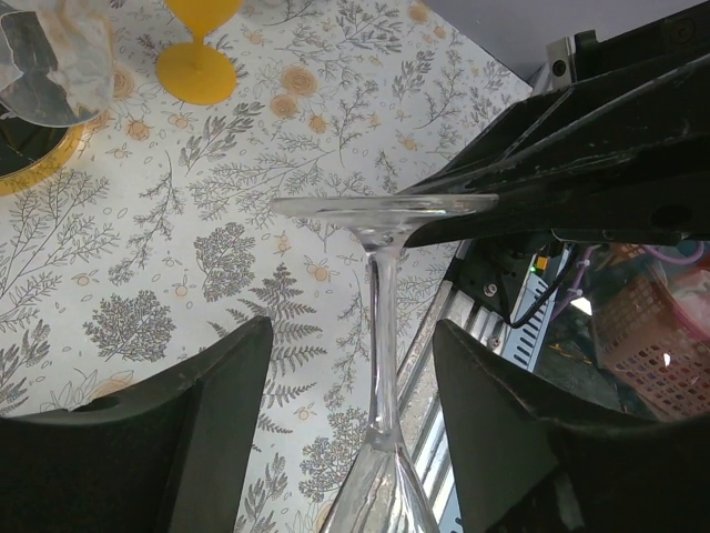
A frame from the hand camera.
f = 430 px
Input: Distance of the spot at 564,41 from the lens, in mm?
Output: approximately 159 millimeters
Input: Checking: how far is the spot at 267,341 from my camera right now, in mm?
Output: approximately 143 millimeters
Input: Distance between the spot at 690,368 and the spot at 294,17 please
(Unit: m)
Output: approximately 0.815 meters
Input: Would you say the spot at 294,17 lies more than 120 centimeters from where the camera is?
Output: no
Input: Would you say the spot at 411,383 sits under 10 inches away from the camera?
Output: no
